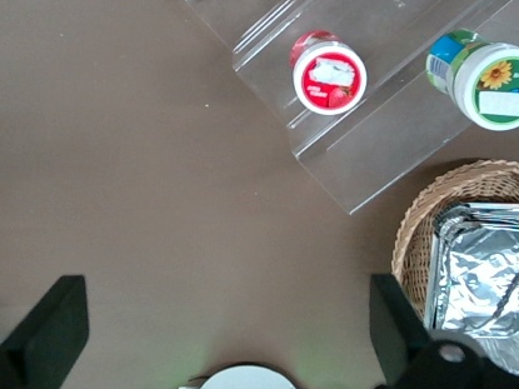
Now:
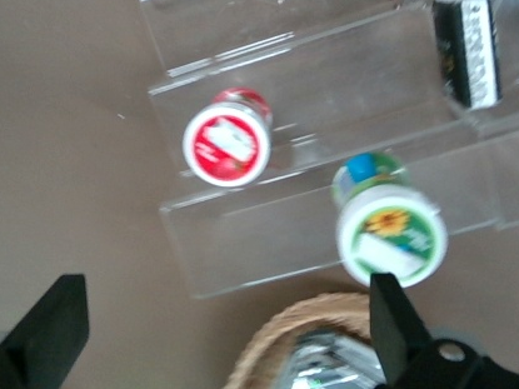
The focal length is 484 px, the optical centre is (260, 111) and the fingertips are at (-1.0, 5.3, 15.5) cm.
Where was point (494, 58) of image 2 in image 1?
out of view
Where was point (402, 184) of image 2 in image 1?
[489, 43]
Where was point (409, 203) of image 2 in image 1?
[507, 52]
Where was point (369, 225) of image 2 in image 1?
[482, 84]
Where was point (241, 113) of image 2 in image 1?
[332, 47]
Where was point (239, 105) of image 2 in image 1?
[325, 43]
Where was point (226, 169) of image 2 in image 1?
[338, 98]
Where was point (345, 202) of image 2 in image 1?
[453, 76]
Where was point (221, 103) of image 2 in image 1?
[309, 48]
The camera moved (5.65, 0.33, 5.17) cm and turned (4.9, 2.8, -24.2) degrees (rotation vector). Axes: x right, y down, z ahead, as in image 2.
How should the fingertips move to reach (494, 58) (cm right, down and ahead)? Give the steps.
Match in image 1: out of view, so can't triangulate
Estimated depth: about 32.0 cm
Right of the camera: about 15.6 cm
Down from the camera: about -3.6 cm
From the fingertips = (right, down, depth) - fingertips = (15.6, -3.6, 32.0) - (-1.0, 5.3, 15.5) = (16.6, -8.9, 16.5) cm
Between the fingers? no
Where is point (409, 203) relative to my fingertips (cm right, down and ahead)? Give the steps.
Match in image 1: (507, 52)
Lens distortion: small
With the camera's turn undone = (507, 52) rotated by (-4.9, -2.8, 24.2) degrees = (473, 192)
Disparity in x = 473 - 409 = 64 px
Pixels from centre = 473 - 260 = 213 px
Depth = (focal length * move right - pixels from centre * move ahead) / disparity = (484 * 5.65 - 213 * 5.17) / 64 = (2734.6 - 1101.21) / 64 = 1633.39 / 64 = 25.5 cm
Right of the camera = (x - centre x) * depth / focal length = (409 - 260) * 25.5 / 484 = 7.9 cm
Down from the camera = (y - centre y) * depth / focal length = (203 - 111) * 25.5 / 484 = 4.8 cm
From the fingertips = (right, down, depth) - fingertips = (7.9, 4.8, 25.5) - (-1.0, 5.3, 15.5) = (8.9, -0.5, 10.0) cm
Between the fingers? no
